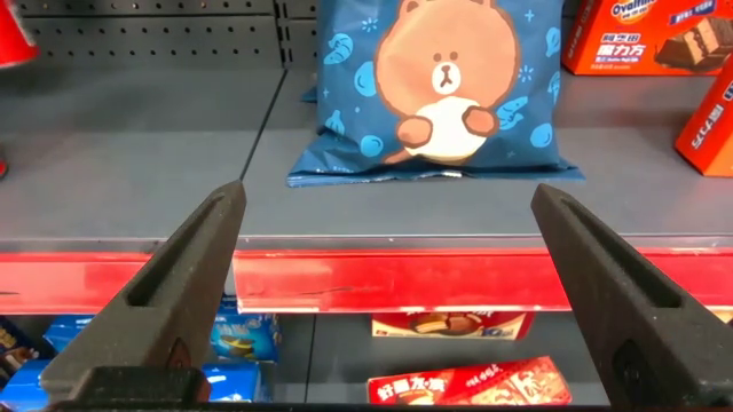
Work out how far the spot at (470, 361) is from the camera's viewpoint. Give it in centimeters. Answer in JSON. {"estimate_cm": 58.0}
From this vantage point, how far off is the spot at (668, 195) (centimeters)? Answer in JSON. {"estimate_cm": 25.7}
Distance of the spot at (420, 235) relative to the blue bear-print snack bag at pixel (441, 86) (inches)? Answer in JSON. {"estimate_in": 4.2}
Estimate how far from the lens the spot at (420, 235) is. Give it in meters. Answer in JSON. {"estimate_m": 0.233}
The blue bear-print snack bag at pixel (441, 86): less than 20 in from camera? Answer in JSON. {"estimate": true}
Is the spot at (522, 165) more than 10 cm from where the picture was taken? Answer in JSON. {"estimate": true}
